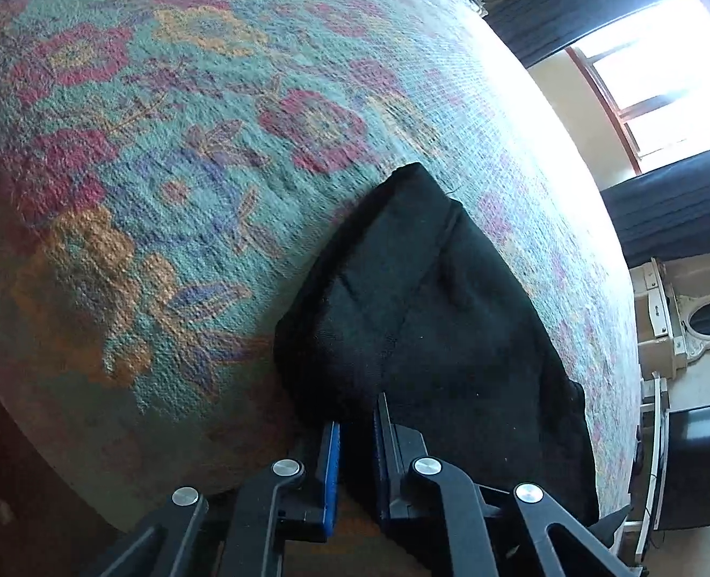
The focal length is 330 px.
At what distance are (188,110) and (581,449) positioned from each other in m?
0.406

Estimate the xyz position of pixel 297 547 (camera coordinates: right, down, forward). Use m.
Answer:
(-0.023, 0.098, 0.097)

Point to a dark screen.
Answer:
(698, 466)

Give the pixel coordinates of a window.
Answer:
[677, 69]

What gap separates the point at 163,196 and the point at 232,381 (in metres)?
0.071

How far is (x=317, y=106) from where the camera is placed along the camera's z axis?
0.168 meters

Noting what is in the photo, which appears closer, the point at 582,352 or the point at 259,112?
the point at 259,112

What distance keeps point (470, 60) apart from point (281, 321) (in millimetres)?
552

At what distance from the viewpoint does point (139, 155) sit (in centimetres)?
10.0

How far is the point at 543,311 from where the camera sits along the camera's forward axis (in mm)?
278

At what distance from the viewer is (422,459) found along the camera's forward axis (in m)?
0.074

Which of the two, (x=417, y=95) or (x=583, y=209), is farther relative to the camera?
(x=583, y=209)

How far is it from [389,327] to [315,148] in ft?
0.315

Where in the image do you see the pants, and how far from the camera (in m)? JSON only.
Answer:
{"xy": [424, 310], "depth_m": 0.165}

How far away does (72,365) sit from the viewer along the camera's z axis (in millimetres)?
75

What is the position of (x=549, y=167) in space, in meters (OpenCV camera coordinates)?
(0.348, -0.227, 0.501)

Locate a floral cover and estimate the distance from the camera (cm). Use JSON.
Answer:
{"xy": [166, 202], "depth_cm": 10.3}

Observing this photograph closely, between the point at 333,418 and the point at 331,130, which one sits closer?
the point at 333,418

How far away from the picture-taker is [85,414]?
0.242ft

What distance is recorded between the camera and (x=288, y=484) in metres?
0.068

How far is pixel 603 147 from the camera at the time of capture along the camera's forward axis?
2159 mm
